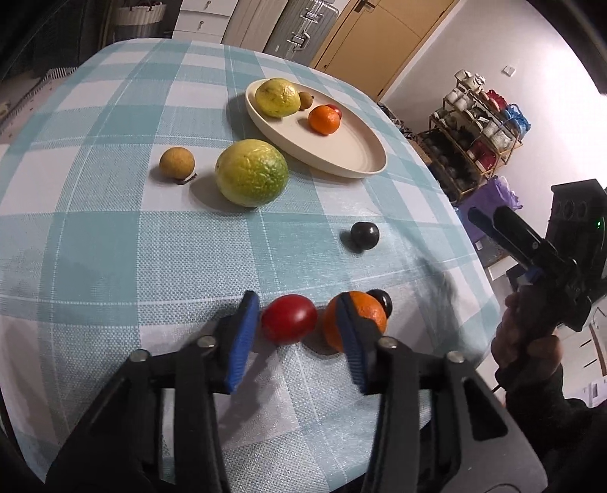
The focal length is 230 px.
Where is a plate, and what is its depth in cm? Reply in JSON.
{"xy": [351, 153], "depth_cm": 34.3}
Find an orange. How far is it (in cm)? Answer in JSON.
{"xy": [323, 118], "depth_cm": 31.2}
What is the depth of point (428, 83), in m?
2.011
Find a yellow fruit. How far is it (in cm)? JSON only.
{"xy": [178, 163], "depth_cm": 16.8}
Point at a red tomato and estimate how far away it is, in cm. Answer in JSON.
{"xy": [289, 317], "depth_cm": 13.5}
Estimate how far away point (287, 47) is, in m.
1.434
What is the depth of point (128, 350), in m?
0.105
